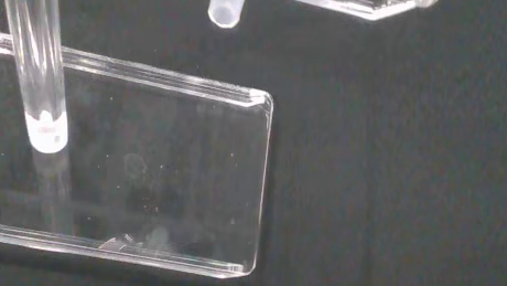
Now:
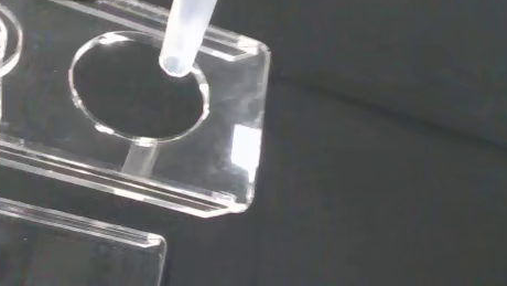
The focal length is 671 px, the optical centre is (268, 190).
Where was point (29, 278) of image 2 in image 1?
[119, 145]
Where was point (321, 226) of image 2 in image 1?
[455, 76]
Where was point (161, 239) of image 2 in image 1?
[266, 95]
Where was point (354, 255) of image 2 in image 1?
[497, 109]
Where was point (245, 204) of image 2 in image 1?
out of view
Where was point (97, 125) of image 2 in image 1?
out of view
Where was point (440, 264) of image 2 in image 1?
out of view
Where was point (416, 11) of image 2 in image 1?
out of view
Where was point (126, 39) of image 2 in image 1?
out of view
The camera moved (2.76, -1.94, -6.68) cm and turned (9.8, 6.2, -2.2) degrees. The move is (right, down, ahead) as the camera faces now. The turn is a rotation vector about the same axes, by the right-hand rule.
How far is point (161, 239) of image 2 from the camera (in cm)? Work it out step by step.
Match in image 1: (266, 95)
Lens distortion: small
Without the rotation = (266, 95) rotated by (-9.8, -6.2, 2.2) degrees = (195, 209)
Parallax in x = 195 - 161 = 34 px
Pixels from centre = 195 - 268 = -73 px
Depth = (focal length · move right - pixels from centre · move ahead) / parallax = (671 · 2.76 - (-73) · (-6.68)) / 34 = (1851.96 - 487.64) / 34 = 1364.32 / 34 = 40.1 cm
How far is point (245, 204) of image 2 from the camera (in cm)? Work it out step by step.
Match in image 1: out of view, so can't triangulate
Estimated depth ≈ 21.3 cm
